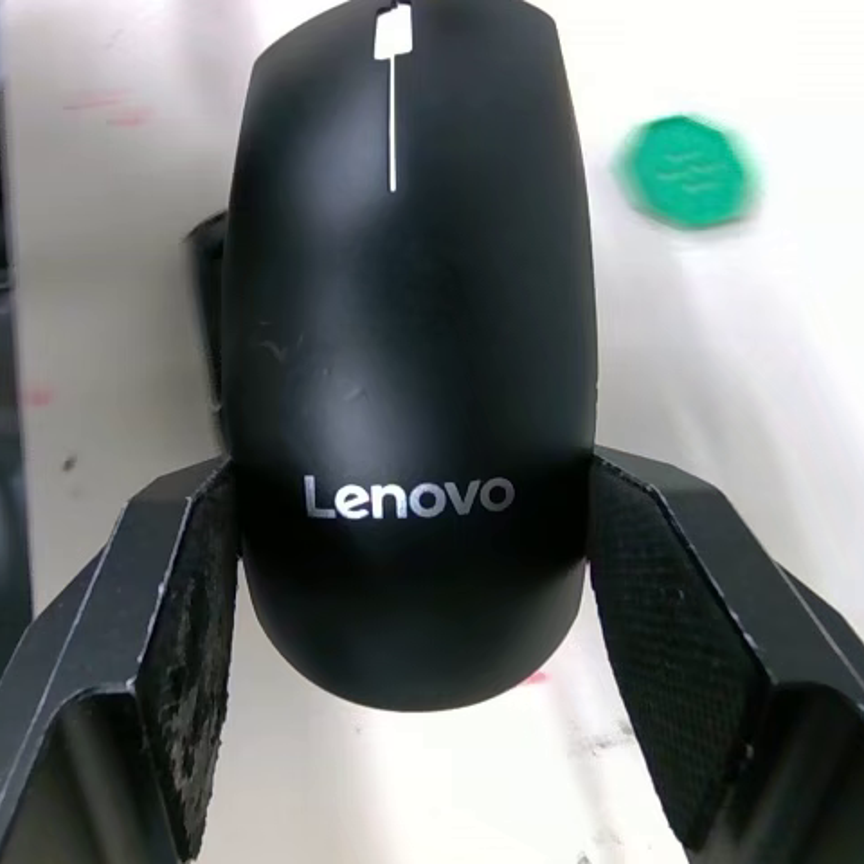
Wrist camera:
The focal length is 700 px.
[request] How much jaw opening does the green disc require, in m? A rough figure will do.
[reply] around 0.04 m
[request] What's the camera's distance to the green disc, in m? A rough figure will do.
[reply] around 0.24 m
